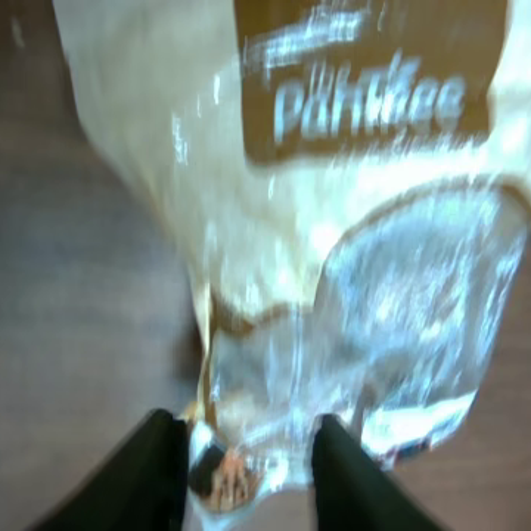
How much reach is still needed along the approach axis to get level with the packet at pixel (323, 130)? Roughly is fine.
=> around 6 centimetres
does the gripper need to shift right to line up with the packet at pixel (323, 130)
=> yes
